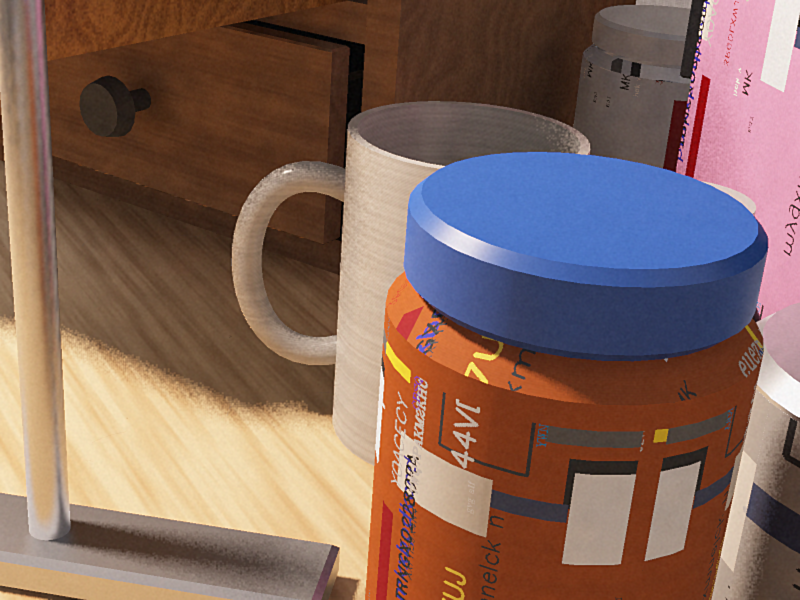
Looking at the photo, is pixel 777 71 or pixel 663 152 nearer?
pixel 777 71

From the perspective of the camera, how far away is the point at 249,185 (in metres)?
0.552

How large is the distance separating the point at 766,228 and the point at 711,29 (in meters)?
0.072

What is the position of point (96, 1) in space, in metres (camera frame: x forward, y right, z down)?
(0.394, -0.097, -0.095)

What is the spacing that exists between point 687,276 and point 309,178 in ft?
0.761

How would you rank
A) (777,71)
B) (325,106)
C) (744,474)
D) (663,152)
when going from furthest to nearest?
(663,152) → (325,106) → (777,71) → (744,474)

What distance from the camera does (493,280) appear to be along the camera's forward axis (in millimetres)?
183

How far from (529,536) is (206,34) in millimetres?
392

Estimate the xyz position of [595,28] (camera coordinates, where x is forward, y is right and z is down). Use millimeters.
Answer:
(580, 92, -127)

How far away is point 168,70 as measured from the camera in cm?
55.8

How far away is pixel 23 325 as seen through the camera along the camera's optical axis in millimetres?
315

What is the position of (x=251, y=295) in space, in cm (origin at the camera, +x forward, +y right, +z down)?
(41.6, -5.0, -0.2)

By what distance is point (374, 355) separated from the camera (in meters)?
0.395

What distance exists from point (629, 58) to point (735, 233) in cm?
38.1

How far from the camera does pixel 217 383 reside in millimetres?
454

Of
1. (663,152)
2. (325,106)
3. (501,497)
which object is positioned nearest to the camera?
(501,497)

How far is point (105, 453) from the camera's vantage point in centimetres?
40.6

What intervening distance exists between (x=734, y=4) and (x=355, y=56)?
0.433 meters

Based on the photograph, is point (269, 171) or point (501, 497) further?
point (269, 171)

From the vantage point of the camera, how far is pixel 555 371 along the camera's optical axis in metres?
0.185

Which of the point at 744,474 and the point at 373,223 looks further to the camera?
the point at 373,223

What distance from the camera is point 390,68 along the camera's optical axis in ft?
1.651

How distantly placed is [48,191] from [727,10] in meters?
0.217
